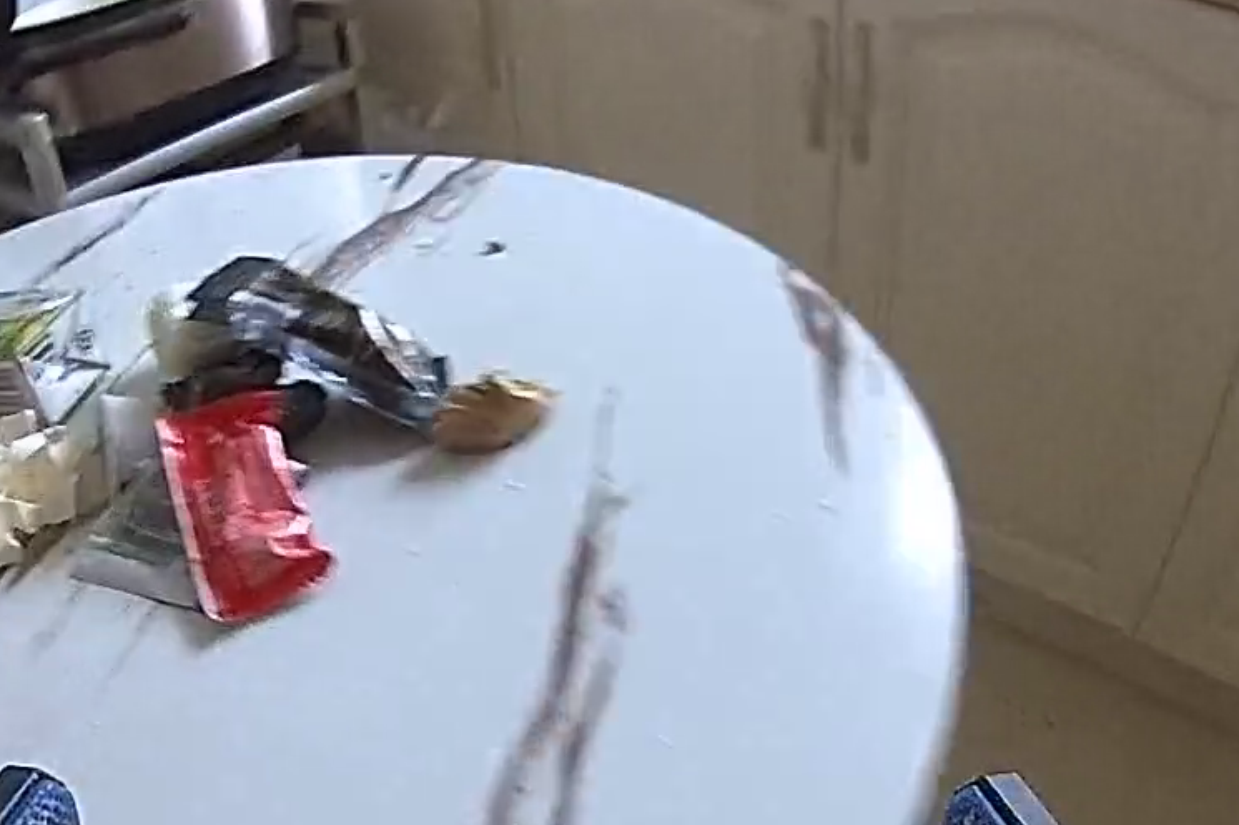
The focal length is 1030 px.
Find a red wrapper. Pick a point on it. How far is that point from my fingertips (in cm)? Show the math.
Where the fingertips would meet: pixel (506, 772), depth ≈ 12.9 cm
Red wrapper: pixel (248, 533), depth ≈ 28.0 cm
Ahead = object depth − fingertip depth = 28.0 − 12.9 = 15.1 cm
Right of the fingertips ≈ -7.1 cm
Down from the fingertips ≈ -2.5 cm
Distance = √(ahead² + right² + down²) = √(15.1² + (-7.1)² + (-2.5)²) = 16.9 cm
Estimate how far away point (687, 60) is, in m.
0.95
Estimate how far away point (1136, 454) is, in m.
0.83
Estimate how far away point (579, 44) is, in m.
1.02
